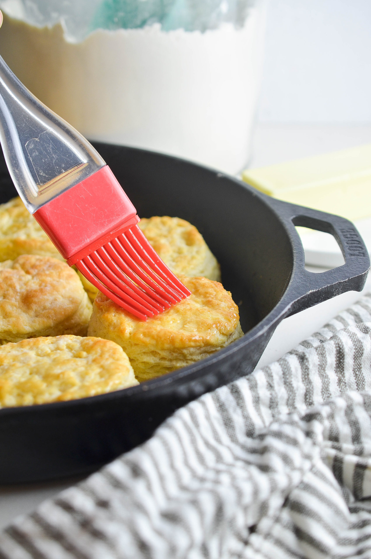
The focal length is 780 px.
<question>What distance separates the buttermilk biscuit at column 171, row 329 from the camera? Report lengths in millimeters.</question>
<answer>I'd say 321 millimeters.</answer>
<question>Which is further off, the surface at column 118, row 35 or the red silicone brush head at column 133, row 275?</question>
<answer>The farther one is the surface at column 118, row 35.</answer>
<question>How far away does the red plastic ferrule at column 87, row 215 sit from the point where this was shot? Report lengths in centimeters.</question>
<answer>Roughly 31.9 centimeters from the viewpoint.</answer>
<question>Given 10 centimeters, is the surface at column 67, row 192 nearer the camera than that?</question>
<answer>no</answer>
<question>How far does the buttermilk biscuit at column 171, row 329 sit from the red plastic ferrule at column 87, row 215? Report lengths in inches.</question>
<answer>It's about 2.3 inches.</answer>
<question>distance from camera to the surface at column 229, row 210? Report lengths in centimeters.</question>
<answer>Roughly 41.3 centimeters from the viewpoint.</answer>
